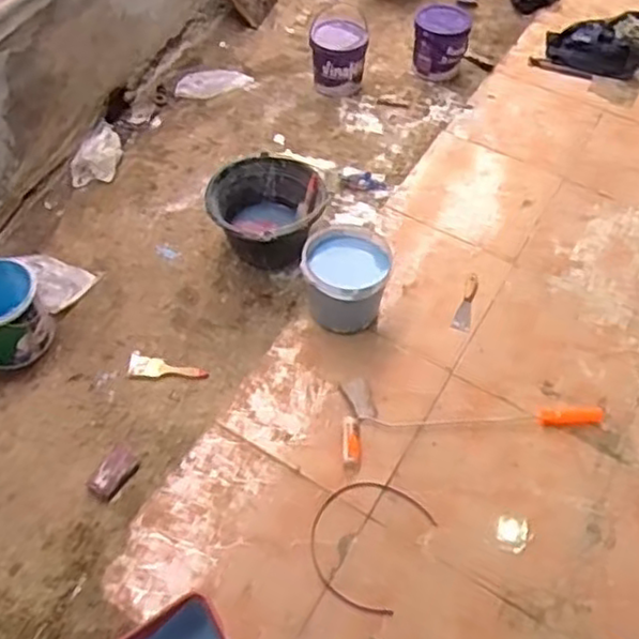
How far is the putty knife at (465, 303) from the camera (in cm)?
186.6
